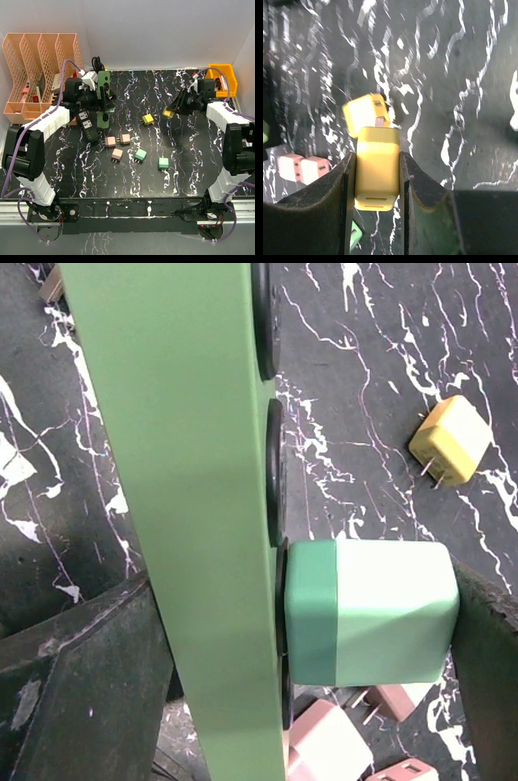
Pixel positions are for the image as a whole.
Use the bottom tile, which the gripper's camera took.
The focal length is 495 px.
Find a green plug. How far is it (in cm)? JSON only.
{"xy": [371, 612], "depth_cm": 12.3}
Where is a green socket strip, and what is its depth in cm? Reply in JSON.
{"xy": [177, 462], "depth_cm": 9.2}
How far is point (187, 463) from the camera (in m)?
0.092
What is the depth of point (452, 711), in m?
0.328
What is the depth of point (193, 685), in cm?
13.1
